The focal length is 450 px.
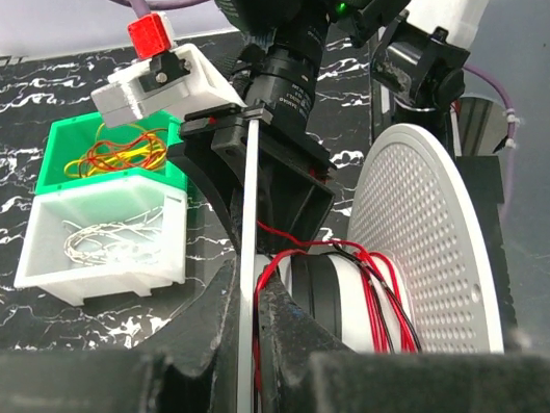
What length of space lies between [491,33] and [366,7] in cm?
40.6

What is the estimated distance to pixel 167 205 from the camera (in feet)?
1.741

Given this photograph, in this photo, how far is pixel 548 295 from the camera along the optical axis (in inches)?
17.24

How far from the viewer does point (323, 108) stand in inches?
24.35

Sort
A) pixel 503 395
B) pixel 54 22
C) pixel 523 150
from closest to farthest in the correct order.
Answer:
pixel 503 395
pixel 523 150
pixel 54 22

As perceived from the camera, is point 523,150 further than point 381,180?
Yes

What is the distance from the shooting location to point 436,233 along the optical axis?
0.510 ft

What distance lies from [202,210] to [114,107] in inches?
13.18

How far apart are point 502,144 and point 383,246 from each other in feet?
1.301

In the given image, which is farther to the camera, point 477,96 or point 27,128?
point 27,128

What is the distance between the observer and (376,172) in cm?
21.7

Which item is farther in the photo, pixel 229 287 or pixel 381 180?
pixel 381 180

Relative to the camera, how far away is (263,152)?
0.867 ft

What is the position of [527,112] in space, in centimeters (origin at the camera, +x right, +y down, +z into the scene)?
(30.1, -11.1, 54.8)

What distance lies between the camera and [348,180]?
1.806 feet

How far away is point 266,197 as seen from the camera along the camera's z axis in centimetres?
27.6

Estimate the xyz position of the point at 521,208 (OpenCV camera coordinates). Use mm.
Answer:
(263, 2, 489)

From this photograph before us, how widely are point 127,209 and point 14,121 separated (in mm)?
356

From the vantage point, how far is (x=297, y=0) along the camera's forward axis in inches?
11.18

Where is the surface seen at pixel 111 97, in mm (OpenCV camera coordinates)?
(-89, -59, 242)

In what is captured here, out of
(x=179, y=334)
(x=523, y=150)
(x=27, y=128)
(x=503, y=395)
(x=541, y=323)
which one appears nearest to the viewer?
(x=503, y=395)

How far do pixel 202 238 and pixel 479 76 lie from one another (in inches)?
15.96

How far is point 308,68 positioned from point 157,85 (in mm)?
117
